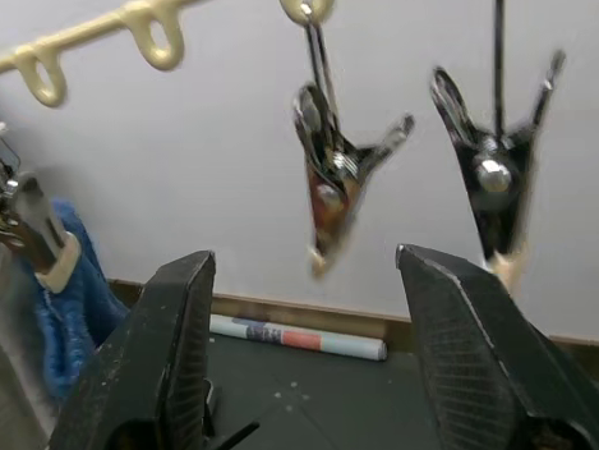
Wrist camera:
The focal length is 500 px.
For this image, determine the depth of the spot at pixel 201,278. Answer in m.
0.087
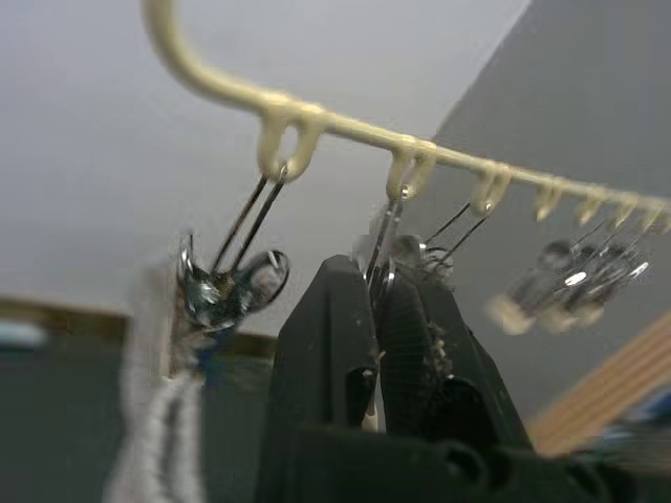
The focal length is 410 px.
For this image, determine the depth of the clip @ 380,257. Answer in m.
0.098
